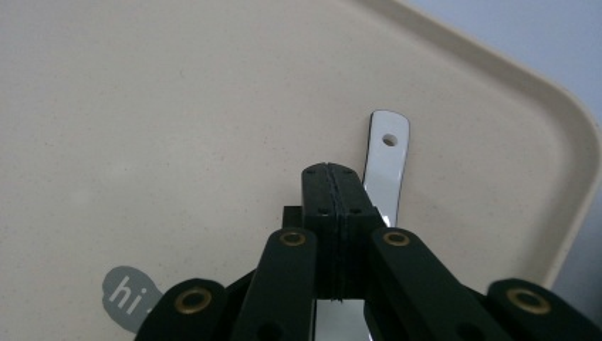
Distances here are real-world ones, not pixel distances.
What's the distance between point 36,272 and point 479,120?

7.7 inches

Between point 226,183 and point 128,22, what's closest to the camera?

Point 226,183

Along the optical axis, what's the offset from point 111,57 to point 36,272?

-1.5 inches

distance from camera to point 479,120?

5.6 inches

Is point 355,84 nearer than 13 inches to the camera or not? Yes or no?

Yes

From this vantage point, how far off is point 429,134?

5.5 inches

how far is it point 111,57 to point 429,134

6.3 inches

